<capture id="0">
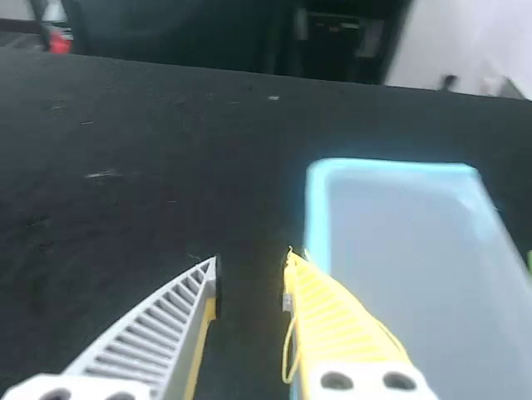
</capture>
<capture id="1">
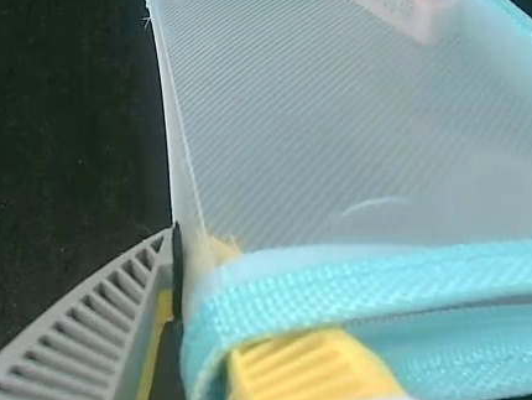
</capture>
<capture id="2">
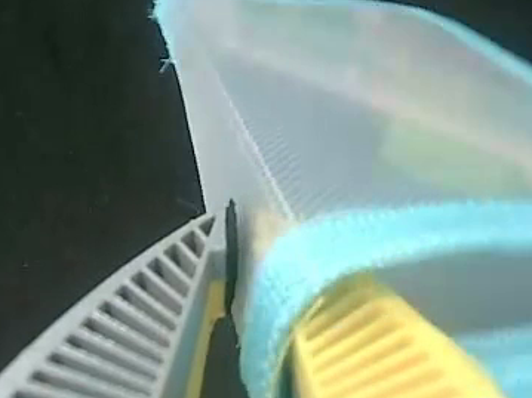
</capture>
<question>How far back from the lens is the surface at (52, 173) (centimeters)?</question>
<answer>31.9 centimetres or so.</answer>
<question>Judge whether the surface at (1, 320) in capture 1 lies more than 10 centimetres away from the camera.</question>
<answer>yes</answer>
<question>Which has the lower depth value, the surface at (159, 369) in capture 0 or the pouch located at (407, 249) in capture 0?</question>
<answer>Going with the surface at (159, 369) in capture 0.</answer>
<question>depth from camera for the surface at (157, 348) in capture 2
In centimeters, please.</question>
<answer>9.9 centimetres.</answer>
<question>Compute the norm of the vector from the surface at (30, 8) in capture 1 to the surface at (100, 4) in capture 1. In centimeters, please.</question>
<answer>Close to 3.5 centimetres.</answer>
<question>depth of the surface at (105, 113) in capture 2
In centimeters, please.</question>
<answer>That's 31.9 centimetres.</answer>
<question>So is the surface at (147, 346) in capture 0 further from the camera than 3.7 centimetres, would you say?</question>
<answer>yes</answer>
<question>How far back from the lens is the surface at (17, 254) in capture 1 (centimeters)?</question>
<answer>That's 27.3 centimetres.</answer>
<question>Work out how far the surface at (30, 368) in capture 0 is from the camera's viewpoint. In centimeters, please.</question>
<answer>Roughly 19.7 centimetres from the viewpoint.</answer>
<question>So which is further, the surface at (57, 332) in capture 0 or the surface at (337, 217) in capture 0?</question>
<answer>The surface at (337, 217) in capture 0, it's more distant.</answer>
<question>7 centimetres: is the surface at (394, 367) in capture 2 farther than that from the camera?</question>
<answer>yes</answer>
